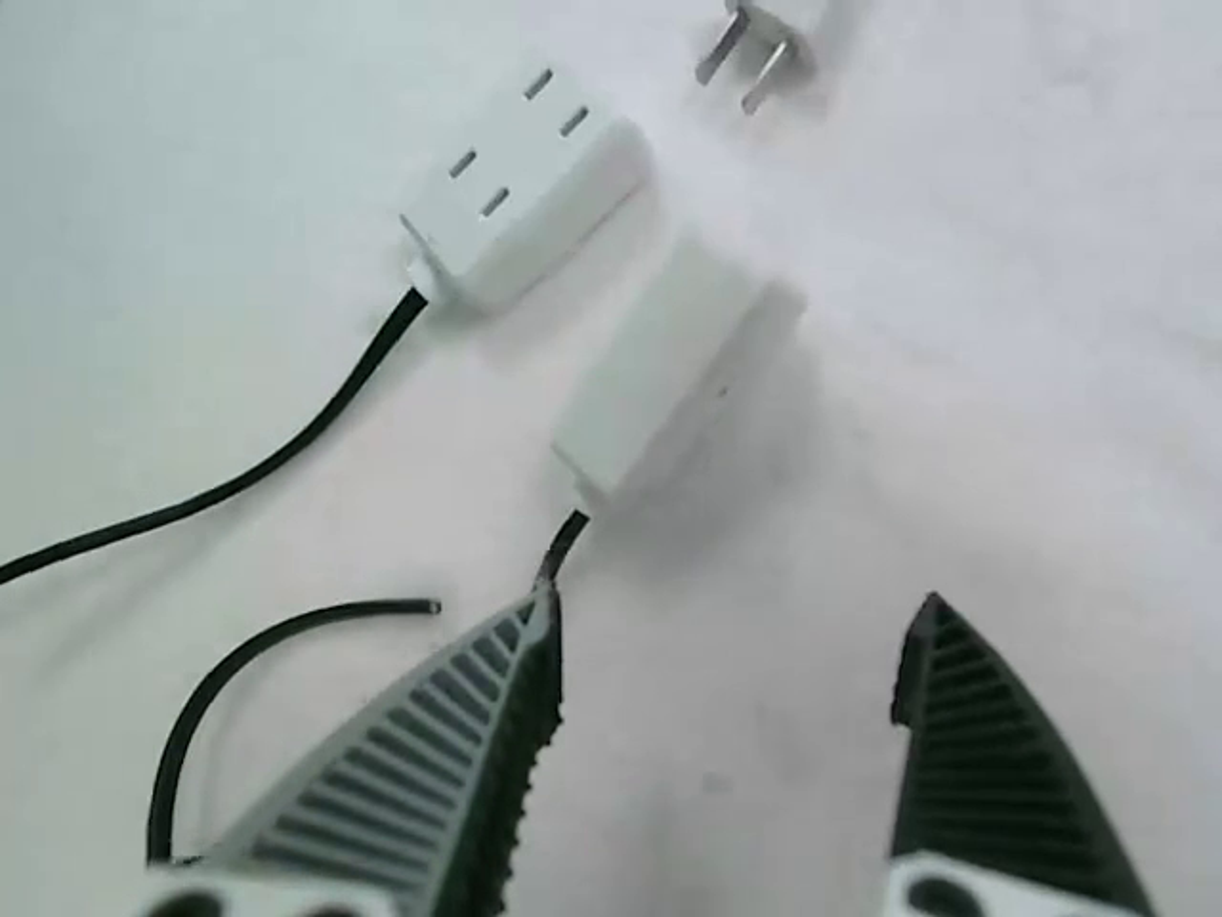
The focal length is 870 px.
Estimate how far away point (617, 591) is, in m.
0.159
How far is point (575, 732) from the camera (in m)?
0.159
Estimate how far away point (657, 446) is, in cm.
15.6
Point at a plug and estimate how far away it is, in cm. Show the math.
Location: (545, 163)
Edge pixels: (417, 287), (602, 102)
Apparent span = sqrt((602 - 417)**2 + (287 - 102)**2) = 262 px
True span ~ 5.0 cm
Depth = focal length * true span / apparent span = 870 * 5.0 / 262 = 16.6 cm
